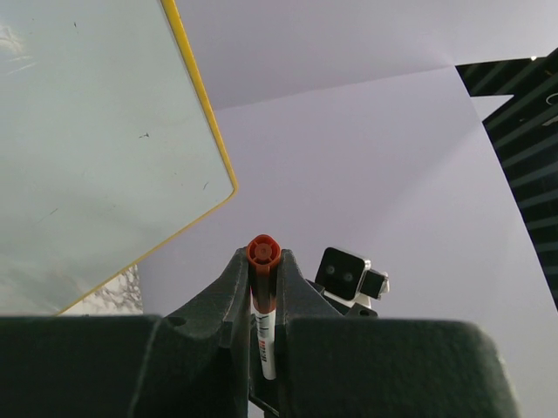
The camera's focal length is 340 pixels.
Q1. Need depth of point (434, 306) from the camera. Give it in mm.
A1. around 811 mm

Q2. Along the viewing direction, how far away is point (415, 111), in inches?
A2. around 37.0 in

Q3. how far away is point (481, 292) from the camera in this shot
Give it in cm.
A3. around 82.3 cm

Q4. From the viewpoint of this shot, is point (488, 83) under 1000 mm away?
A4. no

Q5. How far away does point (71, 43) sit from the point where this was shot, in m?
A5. around 0.149 m

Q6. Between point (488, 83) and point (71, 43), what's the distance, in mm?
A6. around 2877 mm

